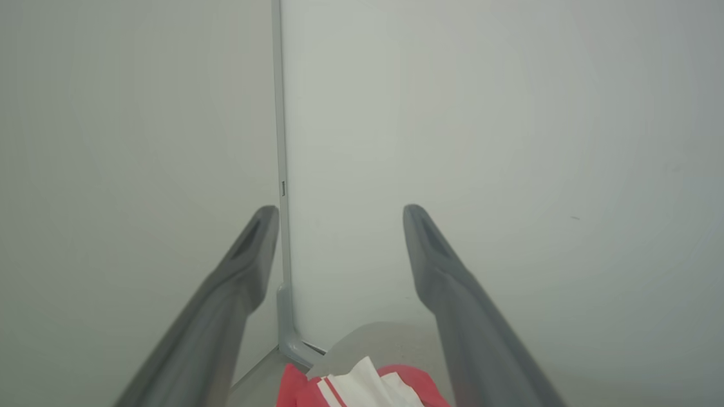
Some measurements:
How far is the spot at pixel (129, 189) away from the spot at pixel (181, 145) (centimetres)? 11.7 centimetres.
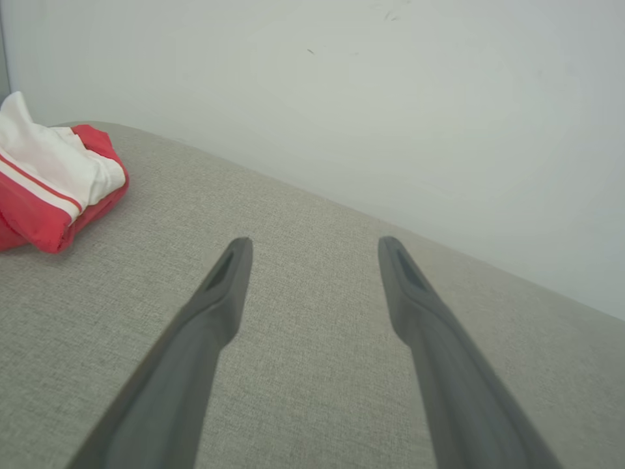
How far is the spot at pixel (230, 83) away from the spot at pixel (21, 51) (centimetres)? 45.4 centimetres.
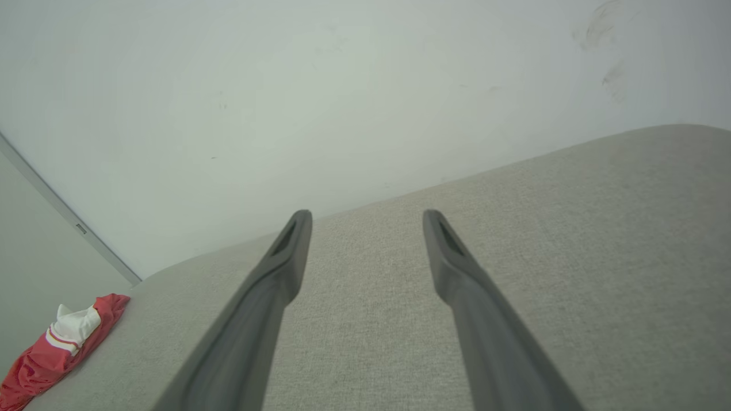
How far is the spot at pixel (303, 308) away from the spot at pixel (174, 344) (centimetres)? 19.3 centimetres.
